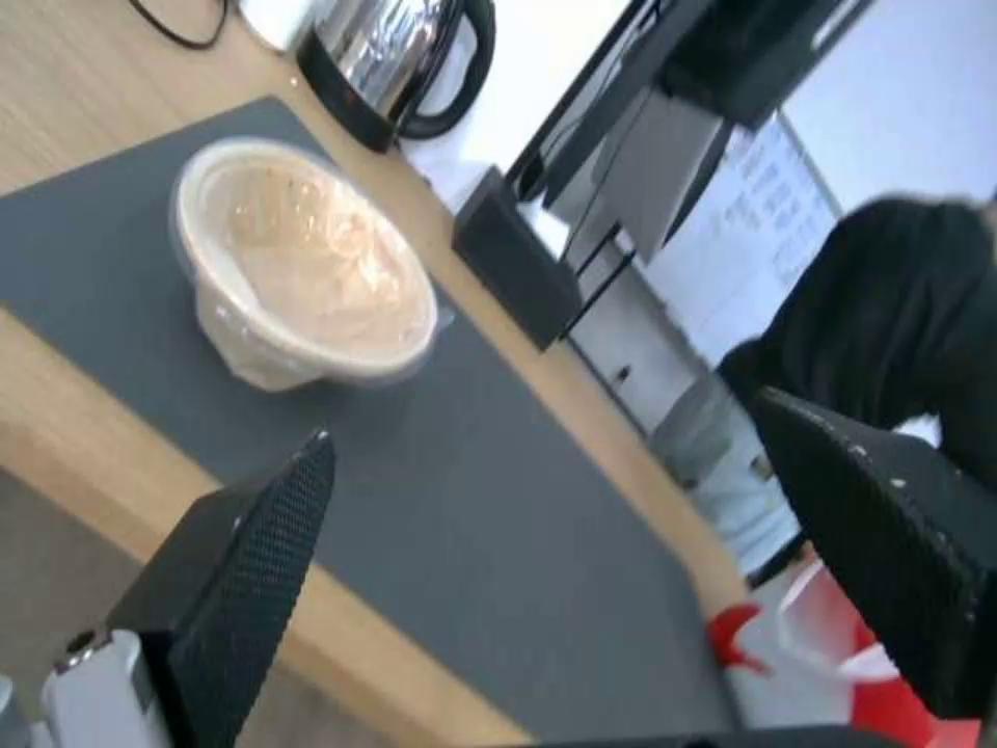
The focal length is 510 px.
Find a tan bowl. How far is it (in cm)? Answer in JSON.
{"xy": [219, 185], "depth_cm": 28.9}
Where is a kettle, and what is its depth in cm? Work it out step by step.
Position in the image: (372, 55)
Edge pixels: (304, 75), (486, 75)
Apparent span = 486 - 304 = 182 px
Actual span ≈ 24.6 cm
Distance = focal length · actual span / apparent span = 510 · 24.6 / 182 = 68.9 cm
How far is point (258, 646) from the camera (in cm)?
8.5
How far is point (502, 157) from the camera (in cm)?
82.4
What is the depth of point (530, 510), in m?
0.49
